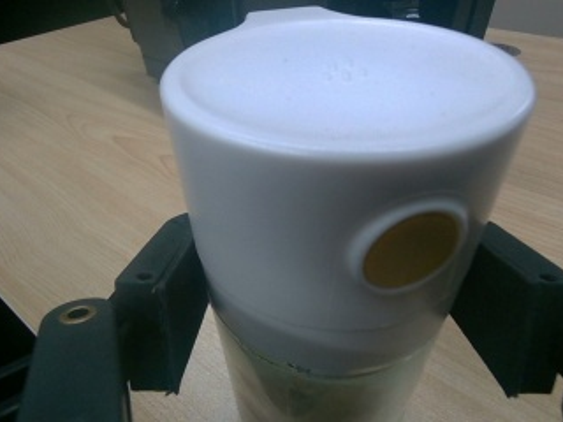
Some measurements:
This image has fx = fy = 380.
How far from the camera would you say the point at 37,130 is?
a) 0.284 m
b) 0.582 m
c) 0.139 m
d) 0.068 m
a) 0.284 m
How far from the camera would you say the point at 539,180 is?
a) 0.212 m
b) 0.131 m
a) 0.212 m
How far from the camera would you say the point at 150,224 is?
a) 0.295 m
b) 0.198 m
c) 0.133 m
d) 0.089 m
b) 0.198 m
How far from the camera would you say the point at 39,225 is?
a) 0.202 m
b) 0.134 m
a) 0.202 m
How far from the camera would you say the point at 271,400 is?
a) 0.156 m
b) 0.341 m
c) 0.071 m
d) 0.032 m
c) 0.071 m
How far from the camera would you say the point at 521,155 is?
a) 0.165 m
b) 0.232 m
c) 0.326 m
b) 0.232 m
